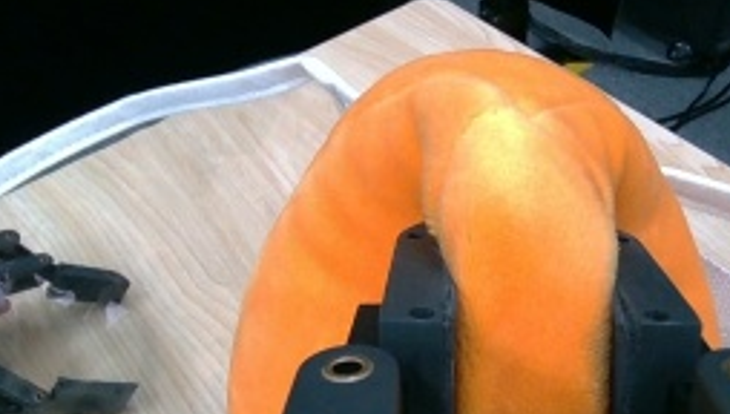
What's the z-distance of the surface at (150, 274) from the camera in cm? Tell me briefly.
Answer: It's 43.5 centimeters away.
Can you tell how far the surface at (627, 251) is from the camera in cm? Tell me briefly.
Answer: Approximately 9.4 centimeters.
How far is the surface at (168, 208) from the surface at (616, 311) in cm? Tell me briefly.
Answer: About 43.2 centimeters, straight-line.
